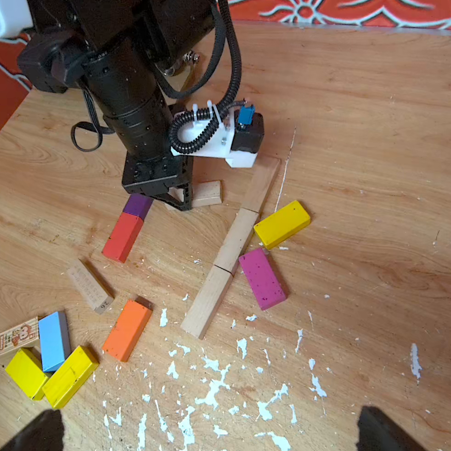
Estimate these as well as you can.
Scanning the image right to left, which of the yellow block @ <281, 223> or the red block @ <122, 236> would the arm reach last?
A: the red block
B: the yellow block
A
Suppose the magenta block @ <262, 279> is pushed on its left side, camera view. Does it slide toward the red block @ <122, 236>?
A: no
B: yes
A
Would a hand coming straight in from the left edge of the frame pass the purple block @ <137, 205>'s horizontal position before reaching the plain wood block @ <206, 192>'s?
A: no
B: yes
B
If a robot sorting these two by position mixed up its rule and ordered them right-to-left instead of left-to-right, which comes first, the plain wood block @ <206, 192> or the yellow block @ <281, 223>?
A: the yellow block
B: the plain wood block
A
